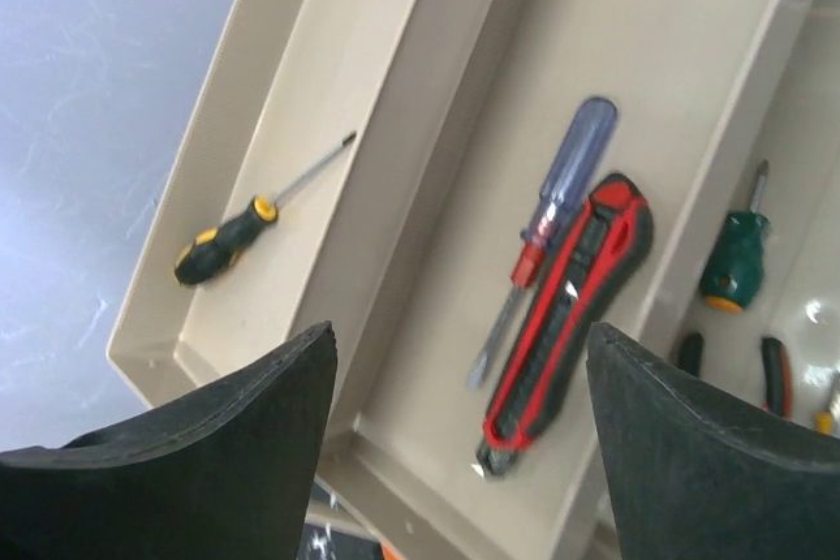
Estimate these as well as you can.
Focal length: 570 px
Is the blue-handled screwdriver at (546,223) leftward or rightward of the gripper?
Right
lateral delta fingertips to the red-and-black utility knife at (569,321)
Right by 51 millimetres
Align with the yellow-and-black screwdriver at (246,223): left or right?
Left
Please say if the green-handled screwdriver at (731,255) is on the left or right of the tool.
Right
